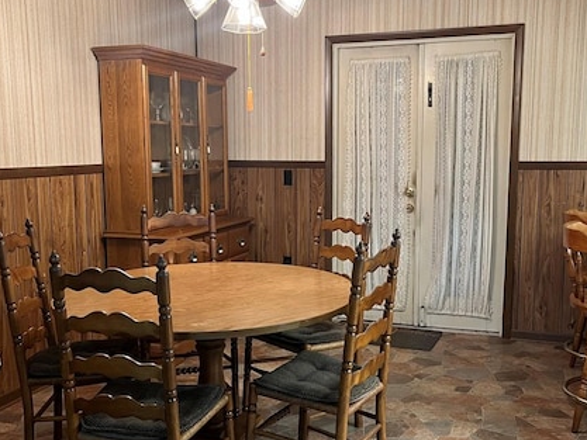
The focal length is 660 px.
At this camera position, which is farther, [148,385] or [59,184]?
[59,184]

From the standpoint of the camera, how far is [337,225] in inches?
139

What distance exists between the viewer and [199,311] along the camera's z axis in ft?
8.13

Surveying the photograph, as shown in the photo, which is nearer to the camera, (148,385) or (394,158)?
(148,385)

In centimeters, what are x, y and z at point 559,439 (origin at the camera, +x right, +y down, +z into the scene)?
(123, 102, 303)

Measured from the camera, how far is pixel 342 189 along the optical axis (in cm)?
508

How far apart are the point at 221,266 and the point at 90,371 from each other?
137 centimetres

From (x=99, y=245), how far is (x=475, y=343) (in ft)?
8.56

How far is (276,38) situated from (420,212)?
1.71 m

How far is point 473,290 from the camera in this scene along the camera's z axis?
4.78 meters

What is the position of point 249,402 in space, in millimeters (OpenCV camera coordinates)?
(-171, 717, 2578)

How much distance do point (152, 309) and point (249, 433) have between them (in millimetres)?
617

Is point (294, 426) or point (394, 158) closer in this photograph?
point (294, 426)

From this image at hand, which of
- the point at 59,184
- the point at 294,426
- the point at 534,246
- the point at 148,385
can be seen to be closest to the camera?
the point at 148,385

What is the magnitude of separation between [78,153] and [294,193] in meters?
1.76

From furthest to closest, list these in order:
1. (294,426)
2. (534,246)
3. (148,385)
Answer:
(534,246) → (294,426) → (148,385)

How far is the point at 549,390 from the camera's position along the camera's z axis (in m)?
3.65

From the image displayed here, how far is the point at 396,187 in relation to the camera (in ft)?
16.2

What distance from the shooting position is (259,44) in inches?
200

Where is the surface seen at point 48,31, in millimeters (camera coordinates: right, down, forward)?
(-1379, -1061, 3779)

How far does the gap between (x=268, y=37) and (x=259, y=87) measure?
38 centimetres

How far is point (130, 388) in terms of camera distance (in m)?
2.45

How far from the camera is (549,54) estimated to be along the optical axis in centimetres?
443
